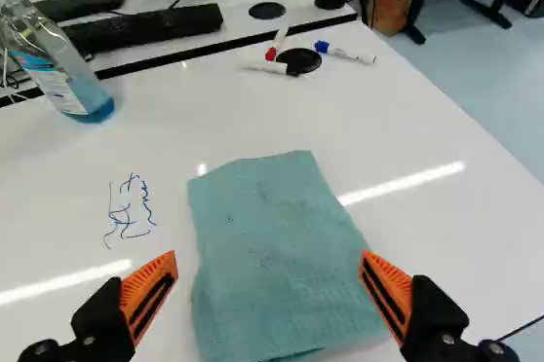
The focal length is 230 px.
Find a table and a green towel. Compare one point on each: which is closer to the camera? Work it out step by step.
Table: pixel (32, 204), depth ≈ 31.9 cm
Green towel: pixel (271, 293), depth ≈ 22.4 cm
Depths: 22.4 < 31.9
Answer: green towel
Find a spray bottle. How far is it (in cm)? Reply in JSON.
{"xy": [72, 74], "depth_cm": 33.1}
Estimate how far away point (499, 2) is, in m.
1.943
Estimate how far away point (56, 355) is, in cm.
9.9
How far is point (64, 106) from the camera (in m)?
0.367
